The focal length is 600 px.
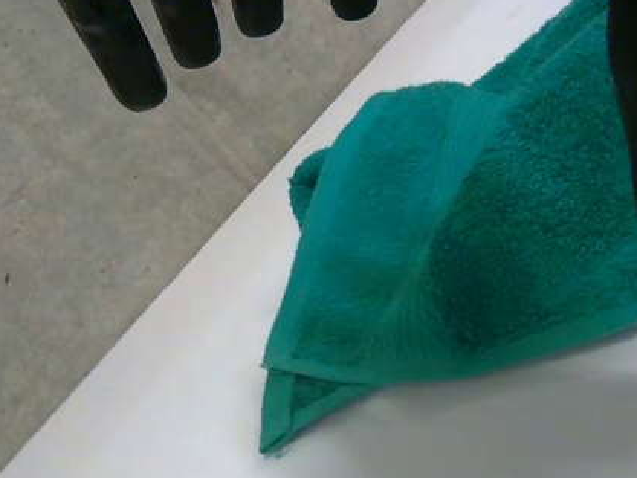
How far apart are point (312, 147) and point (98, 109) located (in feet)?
0.616

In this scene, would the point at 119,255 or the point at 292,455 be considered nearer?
the point at 292,455

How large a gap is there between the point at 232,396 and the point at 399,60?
1.240ft

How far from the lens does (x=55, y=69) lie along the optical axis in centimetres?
51.2

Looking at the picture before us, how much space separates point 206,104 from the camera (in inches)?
22.55

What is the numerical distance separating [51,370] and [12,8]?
0.297 metres

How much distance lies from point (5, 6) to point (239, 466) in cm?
43.6

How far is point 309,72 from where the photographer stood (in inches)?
24.64

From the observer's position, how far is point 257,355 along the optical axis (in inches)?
11.90

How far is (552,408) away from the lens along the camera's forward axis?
155 millimetres

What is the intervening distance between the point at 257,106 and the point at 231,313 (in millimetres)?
285

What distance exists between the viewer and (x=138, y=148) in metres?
0.543

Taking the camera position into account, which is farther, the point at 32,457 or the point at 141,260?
the point at 141,260

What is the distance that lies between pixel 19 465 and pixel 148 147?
0.898 ft

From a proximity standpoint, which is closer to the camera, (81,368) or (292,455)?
(292,455)

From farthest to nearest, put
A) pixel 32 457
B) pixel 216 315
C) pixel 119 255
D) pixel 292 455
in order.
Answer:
pixel 119 255, pixel 32 457, pixel 216 315, pixel 292 455

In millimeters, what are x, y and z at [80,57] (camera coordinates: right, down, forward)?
(-203, -156, 521)

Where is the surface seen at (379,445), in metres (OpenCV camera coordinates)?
(0.020, 0.065, 0.192)

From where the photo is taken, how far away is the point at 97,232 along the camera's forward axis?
526 mm

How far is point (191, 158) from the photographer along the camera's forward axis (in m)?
0.566

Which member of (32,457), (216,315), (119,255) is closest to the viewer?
(216,315)

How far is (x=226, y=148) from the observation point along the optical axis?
1.910 feet

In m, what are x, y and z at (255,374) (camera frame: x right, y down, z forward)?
(-0.029, 0.064, 0.289)
